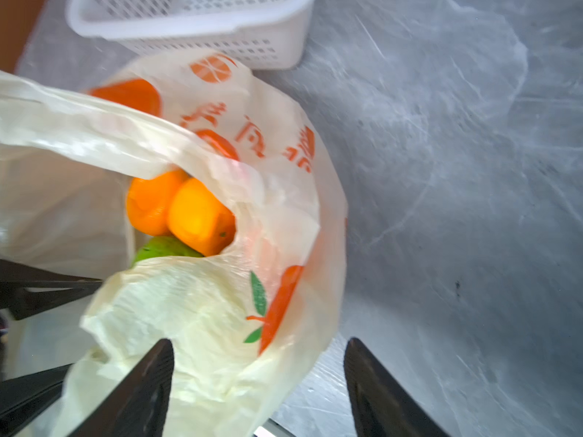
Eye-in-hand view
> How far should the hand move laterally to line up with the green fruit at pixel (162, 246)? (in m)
0.088m to the left.
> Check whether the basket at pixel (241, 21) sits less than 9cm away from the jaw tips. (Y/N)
N.
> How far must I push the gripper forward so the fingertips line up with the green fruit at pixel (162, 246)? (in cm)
~13.3cm.
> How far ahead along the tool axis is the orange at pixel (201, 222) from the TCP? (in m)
~0.124m.
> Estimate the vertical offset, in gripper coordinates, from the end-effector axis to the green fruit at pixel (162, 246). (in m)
0.047m down.
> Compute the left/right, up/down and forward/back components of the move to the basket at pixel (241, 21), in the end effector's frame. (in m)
0.010m to the left; 0.122m up; 0.161m forward.
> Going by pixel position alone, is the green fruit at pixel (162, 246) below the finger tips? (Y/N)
N.
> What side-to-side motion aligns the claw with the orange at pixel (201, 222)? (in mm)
46mm to the left.
